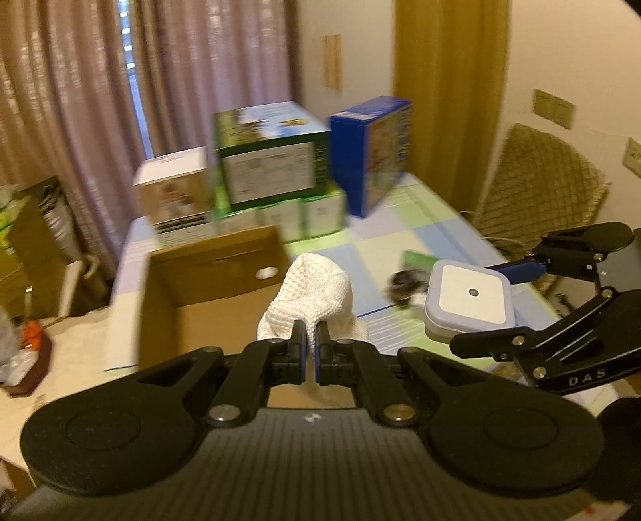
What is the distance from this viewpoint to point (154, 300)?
1.282 feet

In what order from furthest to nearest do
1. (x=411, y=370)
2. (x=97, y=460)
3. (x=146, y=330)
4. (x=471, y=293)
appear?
(x=146, y=330) → (x=471, y=293) → (x=411, y=370) → (x=97, y=460)

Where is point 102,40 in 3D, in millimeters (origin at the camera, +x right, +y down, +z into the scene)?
(-968, -984, 838)

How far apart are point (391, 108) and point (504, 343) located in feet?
2.029

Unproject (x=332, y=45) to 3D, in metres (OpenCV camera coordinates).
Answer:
(0.073, -0.769, 0.904)

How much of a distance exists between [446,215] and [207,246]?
0.556 meters

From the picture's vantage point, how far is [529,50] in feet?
2.060

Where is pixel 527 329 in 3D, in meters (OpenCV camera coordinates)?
(0.120, 0.042, 0.131)

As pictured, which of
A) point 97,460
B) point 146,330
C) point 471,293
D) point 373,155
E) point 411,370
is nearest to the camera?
point 97,460

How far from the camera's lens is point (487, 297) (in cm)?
17.9

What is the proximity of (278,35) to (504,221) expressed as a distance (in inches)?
51.65

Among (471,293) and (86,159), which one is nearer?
(471,293)

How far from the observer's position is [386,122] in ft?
1.966

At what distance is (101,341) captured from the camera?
2.339ft

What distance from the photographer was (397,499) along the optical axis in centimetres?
3.5

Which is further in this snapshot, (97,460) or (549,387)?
(549,387)

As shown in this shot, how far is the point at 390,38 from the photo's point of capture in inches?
24.83

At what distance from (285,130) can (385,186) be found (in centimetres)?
32.2

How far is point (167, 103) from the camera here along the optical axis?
1.194m

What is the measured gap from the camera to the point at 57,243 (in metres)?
1.020

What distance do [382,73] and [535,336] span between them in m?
0.831

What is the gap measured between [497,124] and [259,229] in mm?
1016

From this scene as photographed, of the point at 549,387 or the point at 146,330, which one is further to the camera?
the point at 146,330
